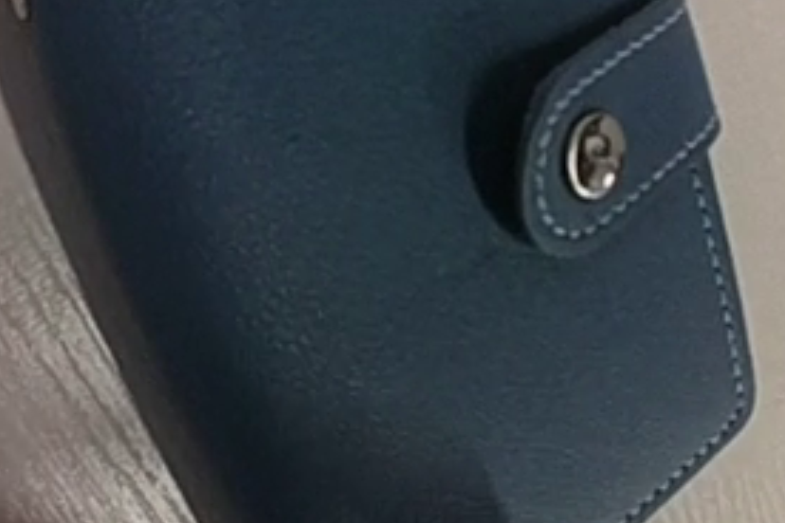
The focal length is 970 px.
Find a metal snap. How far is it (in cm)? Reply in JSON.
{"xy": [595, 140], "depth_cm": 11.0}
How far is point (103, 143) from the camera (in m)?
0.083
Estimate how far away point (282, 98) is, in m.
0.089
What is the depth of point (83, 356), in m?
0.096
